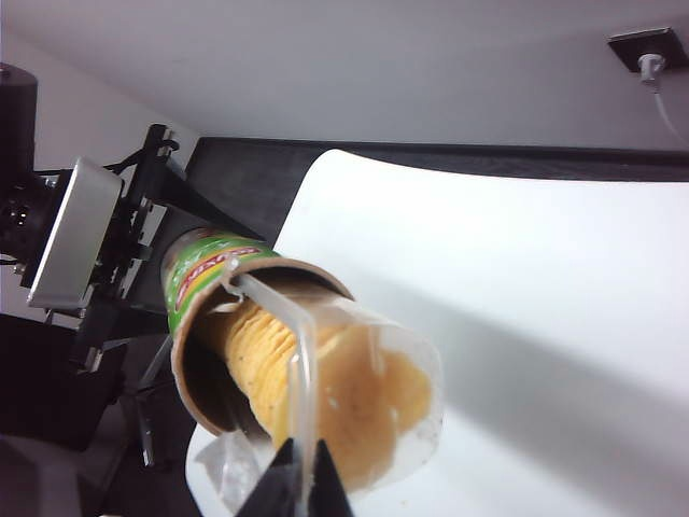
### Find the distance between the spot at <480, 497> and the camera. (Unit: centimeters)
32.0 cm or so.

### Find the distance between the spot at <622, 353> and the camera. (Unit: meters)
Around 0.288 m.

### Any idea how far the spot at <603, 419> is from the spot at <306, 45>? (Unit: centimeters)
My estimate is 111.9 cm.

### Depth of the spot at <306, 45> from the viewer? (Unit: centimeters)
Roughly 119.0 cm from the viewpoint.

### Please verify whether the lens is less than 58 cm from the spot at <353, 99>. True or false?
false

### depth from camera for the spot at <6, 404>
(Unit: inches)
Looks like 63.2 in.

